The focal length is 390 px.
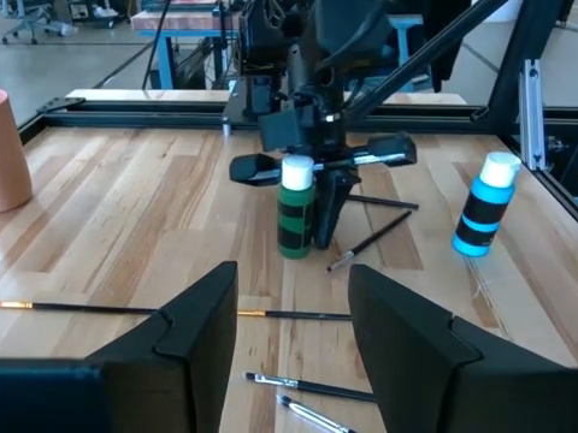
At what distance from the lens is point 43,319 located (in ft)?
1.02

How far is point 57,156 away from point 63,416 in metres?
0.60

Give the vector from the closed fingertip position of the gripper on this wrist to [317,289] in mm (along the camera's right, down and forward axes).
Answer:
(23, 45, 242)

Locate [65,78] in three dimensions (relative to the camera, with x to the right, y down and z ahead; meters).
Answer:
(-2.002, -1.236, 3.338)

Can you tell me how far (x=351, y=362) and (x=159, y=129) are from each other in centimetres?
48.6

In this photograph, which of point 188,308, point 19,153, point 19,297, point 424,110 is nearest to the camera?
point 188,308

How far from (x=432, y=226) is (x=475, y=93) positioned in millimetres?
2737

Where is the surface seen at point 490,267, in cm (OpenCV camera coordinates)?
(19.0, 4.8, 38.1)

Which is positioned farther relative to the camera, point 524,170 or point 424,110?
point 424,110

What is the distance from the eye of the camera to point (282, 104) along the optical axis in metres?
0.60

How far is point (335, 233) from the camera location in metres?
0.41

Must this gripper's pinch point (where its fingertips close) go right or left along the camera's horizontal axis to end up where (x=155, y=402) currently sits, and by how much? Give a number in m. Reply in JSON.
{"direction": "left", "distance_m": 0.018}

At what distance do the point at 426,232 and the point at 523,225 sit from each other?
0.352 feet

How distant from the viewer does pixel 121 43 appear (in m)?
4.31

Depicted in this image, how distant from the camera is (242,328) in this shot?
0.31 metres

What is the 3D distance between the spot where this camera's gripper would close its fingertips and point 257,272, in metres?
0.26

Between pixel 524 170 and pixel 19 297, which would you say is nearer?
pixel 19 297

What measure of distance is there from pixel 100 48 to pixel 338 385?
191.12 inches

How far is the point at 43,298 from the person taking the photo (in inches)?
12.95

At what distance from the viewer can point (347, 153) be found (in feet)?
1.20

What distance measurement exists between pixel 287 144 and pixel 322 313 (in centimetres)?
14.6

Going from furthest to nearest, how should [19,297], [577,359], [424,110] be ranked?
[424,110] → [19,297] → [577,359]

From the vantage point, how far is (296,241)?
369 millimetres

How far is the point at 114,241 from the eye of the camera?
15.58 inches

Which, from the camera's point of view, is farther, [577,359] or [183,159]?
[183,159]

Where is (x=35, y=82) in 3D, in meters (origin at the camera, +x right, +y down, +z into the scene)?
(-2.223, -1.179, 3.243)

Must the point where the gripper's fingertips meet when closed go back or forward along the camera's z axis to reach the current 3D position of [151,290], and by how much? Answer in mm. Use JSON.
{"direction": "forward", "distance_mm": 233}
